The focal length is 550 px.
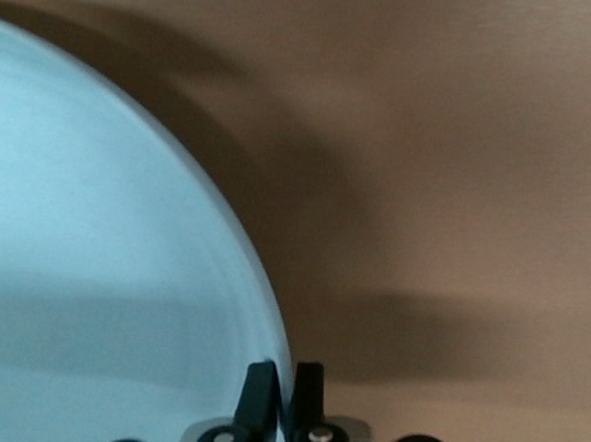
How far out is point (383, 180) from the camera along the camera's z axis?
14.5 centimetres

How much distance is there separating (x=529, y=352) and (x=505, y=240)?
0.038m

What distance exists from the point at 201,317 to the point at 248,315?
16 mm

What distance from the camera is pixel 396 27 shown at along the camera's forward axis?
0.418 feet

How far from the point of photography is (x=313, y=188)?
149mm

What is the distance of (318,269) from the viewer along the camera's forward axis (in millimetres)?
160

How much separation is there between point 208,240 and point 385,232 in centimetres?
5.1

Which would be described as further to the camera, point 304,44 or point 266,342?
point 266,342

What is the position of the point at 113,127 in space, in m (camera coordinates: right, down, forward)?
(-0.049, -0.025, 0.150)

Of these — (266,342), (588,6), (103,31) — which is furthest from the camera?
(266,342)

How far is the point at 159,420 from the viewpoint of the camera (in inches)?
7.50

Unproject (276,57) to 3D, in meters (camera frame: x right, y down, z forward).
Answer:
(-0.005, -0.041, 0.135)

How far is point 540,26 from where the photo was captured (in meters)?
0.121

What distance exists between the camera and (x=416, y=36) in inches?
5.03

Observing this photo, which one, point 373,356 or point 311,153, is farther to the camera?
point 373,356

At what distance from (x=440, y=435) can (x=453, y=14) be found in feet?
0.431

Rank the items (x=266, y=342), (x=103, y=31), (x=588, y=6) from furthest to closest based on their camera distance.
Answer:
(x=266, y=342) → (x=103, y=31) → (x=588, y=6)

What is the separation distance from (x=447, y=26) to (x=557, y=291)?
80 mm

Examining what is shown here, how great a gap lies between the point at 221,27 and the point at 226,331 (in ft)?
0.295

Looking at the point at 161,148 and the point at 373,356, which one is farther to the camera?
the point at 373,356

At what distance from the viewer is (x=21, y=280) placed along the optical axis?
0.179 meters

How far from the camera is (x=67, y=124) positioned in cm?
15.2

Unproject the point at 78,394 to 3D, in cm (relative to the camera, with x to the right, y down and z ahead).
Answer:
(-7.4, 5.9, 19.3)
